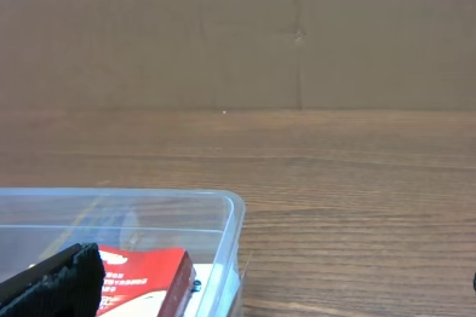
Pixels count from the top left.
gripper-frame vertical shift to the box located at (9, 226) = down by 14 cm
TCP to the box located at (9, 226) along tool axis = 18 cm
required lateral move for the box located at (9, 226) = left
